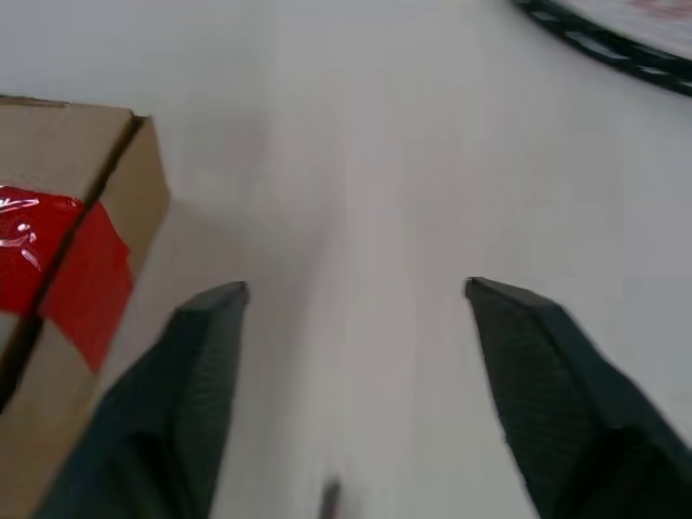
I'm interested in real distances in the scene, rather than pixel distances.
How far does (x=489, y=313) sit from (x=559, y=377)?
28 millimetres

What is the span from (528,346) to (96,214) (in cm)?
14.2

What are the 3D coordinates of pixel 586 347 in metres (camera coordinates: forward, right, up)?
(0.066, 0.039, -0.014)

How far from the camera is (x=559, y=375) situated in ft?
0.214

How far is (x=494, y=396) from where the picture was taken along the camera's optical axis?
8.9 cm

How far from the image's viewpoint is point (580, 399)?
0.201ft

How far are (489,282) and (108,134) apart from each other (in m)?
0.145

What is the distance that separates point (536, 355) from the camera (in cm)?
7.1

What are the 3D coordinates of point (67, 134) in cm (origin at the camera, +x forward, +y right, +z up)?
(15.7, -10.1, 4.6)

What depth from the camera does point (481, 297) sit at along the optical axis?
0.316 ft

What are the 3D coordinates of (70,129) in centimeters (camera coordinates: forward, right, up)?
(15.9, -10.1, 4.9)

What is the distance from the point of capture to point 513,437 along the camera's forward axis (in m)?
0.079

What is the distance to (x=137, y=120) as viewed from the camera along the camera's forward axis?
17.1 cm

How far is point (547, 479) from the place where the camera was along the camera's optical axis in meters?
0.068

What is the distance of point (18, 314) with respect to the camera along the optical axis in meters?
0.117

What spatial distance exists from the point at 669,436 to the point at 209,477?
0.070 m

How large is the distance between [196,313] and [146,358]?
1.2 centimetres
